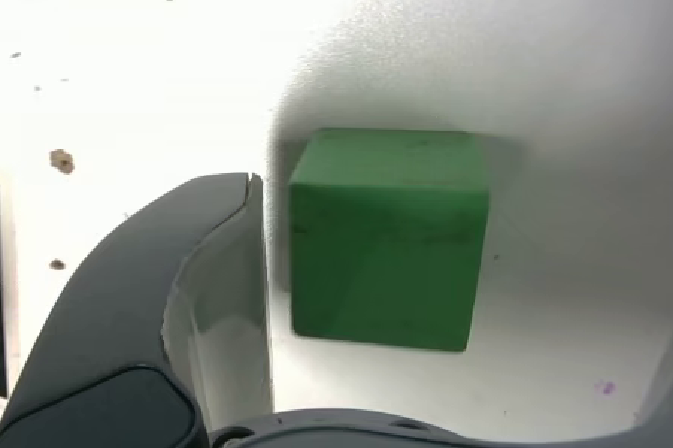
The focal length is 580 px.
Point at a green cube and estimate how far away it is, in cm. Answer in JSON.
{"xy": [387, 203], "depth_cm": 11.8}
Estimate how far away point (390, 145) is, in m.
0.139
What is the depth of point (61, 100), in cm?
16.7
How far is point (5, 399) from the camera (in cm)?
23.4
